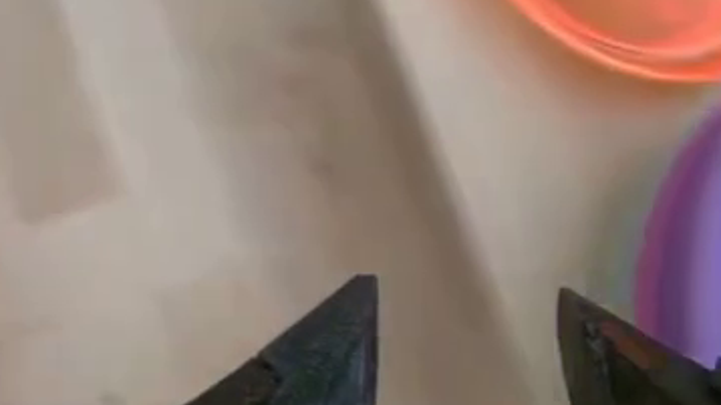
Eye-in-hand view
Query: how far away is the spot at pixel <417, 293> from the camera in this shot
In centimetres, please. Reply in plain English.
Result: The depth at the spot at pixel <417, 293> is 35.5 centimetres.
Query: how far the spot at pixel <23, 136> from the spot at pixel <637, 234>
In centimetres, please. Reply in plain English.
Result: The segment joining the spot at pixel <23, 136> and the spot at pixel <637, 234> has a length of 28.0 centimetres.
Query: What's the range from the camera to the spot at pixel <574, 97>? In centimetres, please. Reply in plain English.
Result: The spot at pixel <574, 97> sits 22.6 centimetres from the camera.
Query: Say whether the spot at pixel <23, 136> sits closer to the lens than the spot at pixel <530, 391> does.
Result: No.
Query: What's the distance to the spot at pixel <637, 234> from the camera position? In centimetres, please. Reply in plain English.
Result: In camera coordinates, the spot at pixel <637, 234> has a depth of 22.1 centimetres.
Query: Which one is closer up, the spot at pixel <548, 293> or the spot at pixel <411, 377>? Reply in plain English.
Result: Between the spot at pixel <548, 293> and the spot at pixel <411, 377>, the one more in the foreground is the spot at pixel <548, 293>.
